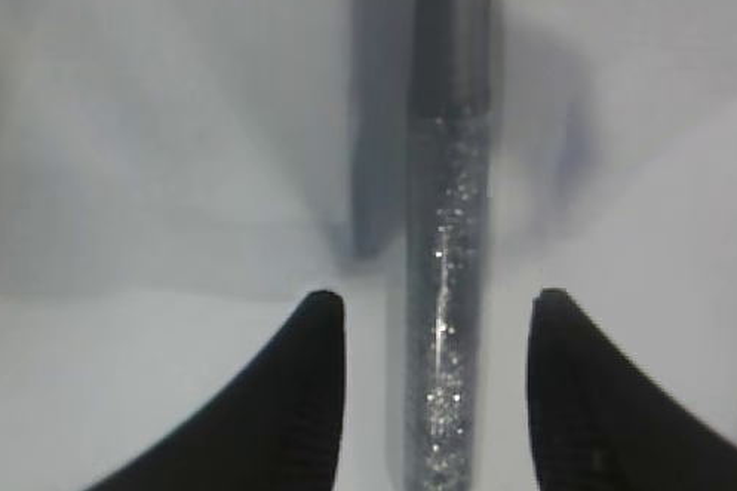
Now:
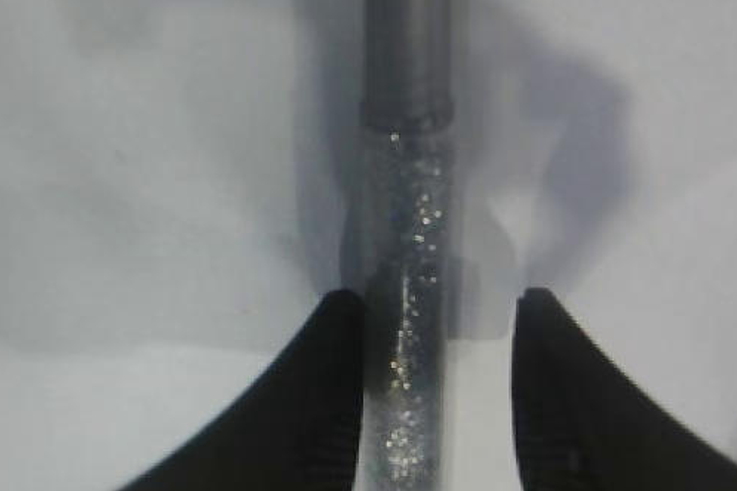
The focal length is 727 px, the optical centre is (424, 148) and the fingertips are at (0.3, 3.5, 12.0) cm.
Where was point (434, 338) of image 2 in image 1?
[471, 305]
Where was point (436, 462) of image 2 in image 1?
[470, 422]
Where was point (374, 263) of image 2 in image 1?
[417, 234]
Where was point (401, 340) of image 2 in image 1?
[440, 305]
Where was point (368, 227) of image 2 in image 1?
[413, 202]
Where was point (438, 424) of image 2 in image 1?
[472, 387]
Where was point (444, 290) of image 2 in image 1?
[482, 255]
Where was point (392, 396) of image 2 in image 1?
[430, 358]
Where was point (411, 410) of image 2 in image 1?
[448, 371]
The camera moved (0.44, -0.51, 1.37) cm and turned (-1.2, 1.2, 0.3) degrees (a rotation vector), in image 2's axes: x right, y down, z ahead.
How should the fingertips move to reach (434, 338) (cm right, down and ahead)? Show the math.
In image 1: (471, 305)
Lens distortion: small
With the camera's turn undone = (471, 305) rotated by (1.2, -1.2, -0.3) degrees = (456, 289)
Shift in y = 289 - 338 = -49 px
Pixels from centre = 289 - 148 = 141 px
Depth = (focal length * move down - pixels from centre * move ahead) / shift = (727 * (-0.51) - 141 * 1.37) / (-49) = (-370.77 - 193.17) / (-49) = -563.94 / (-49) = 11.5 cm
Right of the camera = (x - centre x) * depth / focal length = (434 - 424) * 11.5 / 727 = 0.2 cm
Down from the camera = (y - centre y) * depth / focal length = (338 - 148) * 11.5 / 727 = 3.0 cm
Offset = (right, down, depth) - fingertips = (0.2, 3.0, 11.5) - (0.3, 3.5, 12.0) = (-0.1, -0.5, -0.5) cm
Between the fingers? yes
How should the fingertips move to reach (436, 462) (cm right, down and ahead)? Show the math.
In image 1: (470, 422)
Lens distortion: small
With the camera's turn undone = (470, 422) rotated by (1.2, -1.2, -0.3) degrees = (456, 404)
Shift in y = 404 - 462 = -58 px
Pixels from centre = 404 - 148 = 256 px
Depth = (focal length * move down - pixels from centre * move ahead) / shift = (727 * (-0.51) - 256 * 1.37) / (-58) = (-370.77 - 350.72) / (-58) = -721.49 / (-58) = 12.4 cm
Right of the camera = (x - centre x) * depth / focal length = (436 - 424) * 12.4 / 727 = 0.2 cm
Down from the camera = (y - centre y) * depth / focal length = (462 - 148) * 12.4 / 727 = 5.4 cm
Offset = (right, down, depth) - fingertips = (0.2, 5.4, 12.4) - (0.3, 3.5, 12.0) = (-0.1, 1.9, 0.4) cm
Between the fingers? maybe
